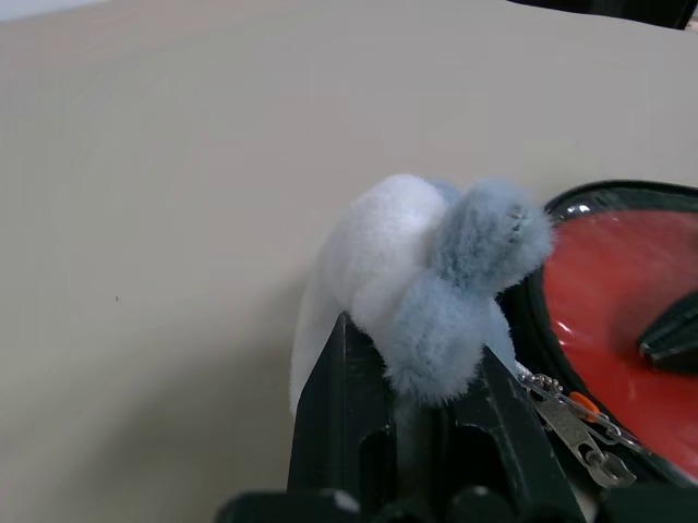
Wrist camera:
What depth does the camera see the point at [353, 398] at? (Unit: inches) roughly 2.4 in
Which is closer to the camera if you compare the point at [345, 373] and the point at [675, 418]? the point at [345, 373]
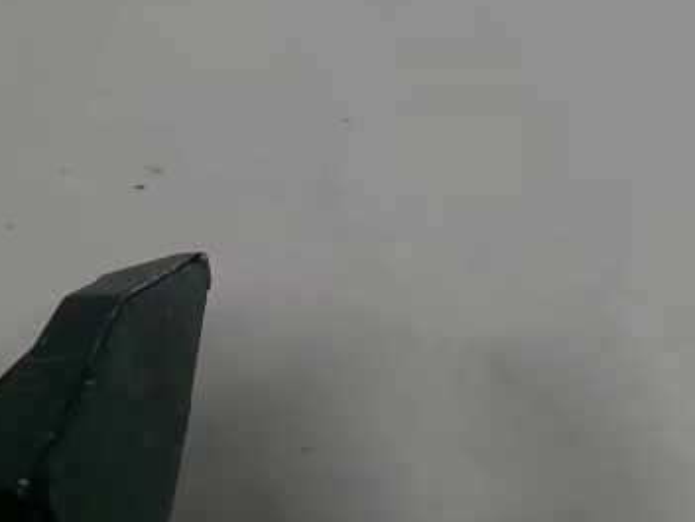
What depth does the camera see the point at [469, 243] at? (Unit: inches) roughly 7.2 in
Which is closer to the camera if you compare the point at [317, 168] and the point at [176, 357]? the point at [176, 357]
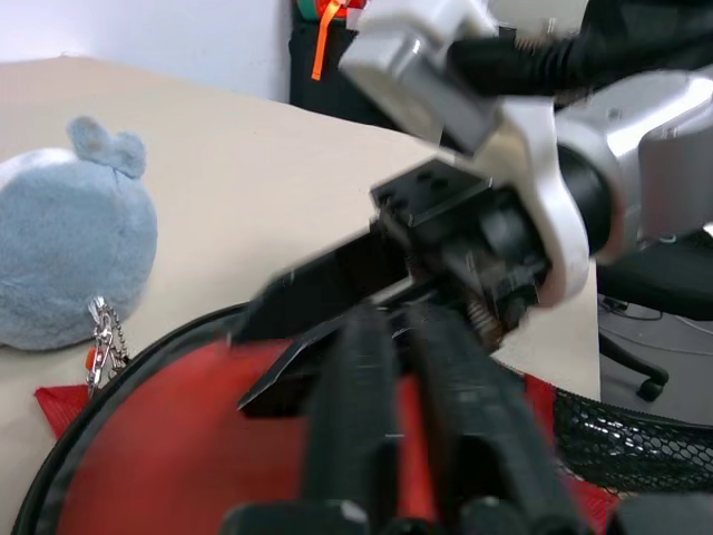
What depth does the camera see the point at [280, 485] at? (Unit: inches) roughly 4.4 in
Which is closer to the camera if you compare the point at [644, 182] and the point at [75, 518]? the point at [75, 518]
